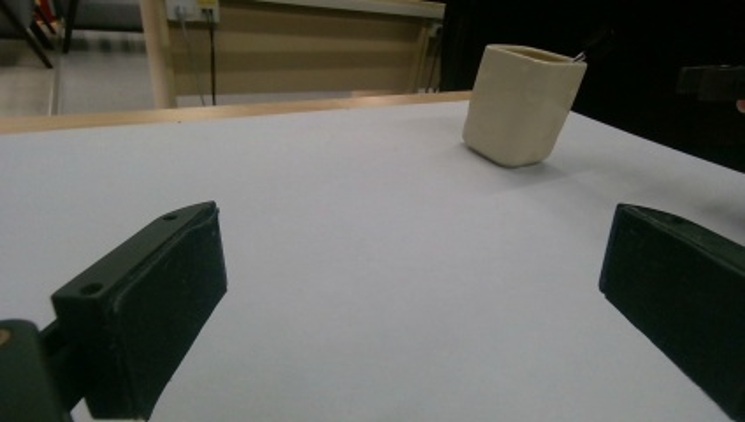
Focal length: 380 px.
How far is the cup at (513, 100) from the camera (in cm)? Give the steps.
Actual size: about 10.0 cm
Edge pixels: (474, 90), (569, 116)
Size in the image = sqrt((569 - 474)^2 + (116 - 90)^2) = 98 px
Depth = focal length * actual size / size in the image = 380 * 10.0 / 98 = 38.8 cm
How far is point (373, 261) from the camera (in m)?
0.243
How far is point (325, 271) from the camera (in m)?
0.229
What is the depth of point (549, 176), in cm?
39.0
